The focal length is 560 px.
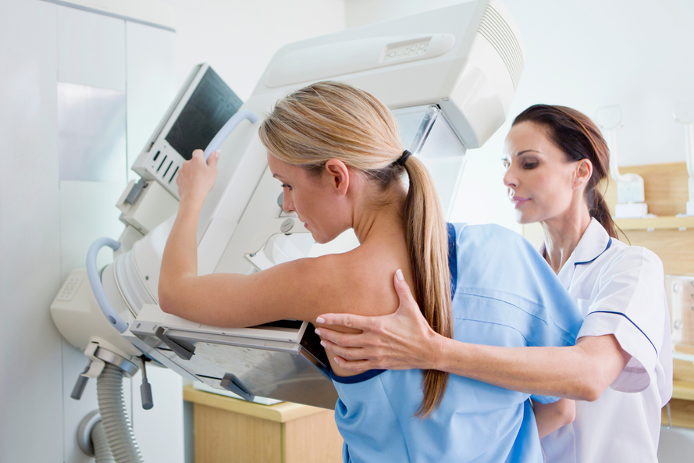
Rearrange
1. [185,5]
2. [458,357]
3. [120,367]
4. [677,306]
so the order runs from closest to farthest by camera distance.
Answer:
1. [458,357]
2. [120,367]
3. [677,306]
4. [185,5]

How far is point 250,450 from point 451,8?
172cm

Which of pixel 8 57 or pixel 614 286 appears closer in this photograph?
pixel 614 286

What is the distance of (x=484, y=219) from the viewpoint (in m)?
2.92

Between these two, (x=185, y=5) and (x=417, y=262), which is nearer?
(x=417, y=262)

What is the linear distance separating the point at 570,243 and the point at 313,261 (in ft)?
2.19

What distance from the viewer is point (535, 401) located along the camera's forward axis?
983 mm

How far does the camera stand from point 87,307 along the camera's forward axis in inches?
54.1

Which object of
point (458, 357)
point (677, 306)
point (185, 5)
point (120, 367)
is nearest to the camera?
point (458, 357)

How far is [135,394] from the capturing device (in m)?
1.64

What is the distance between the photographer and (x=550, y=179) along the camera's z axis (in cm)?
117

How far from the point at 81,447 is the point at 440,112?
1289mm

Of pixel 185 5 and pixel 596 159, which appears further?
pixel 185 5

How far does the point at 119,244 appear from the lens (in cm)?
139

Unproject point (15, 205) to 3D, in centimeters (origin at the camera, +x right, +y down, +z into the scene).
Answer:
(-83, -6, 142)

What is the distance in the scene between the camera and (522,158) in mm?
1200

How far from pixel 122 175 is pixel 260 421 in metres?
1.03

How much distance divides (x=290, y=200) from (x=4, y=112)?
0.94 meters

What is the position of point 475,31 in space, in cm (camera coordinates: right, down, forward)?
(26, -41, 115)

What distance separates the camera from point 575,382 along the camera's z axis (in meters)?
0.78

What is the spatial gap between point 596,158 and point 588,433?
1.82 feet

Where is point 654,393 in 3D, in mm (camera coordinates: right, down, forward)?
(545, 288, 992)

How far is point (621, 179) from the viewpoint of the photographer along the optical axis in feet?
7.81
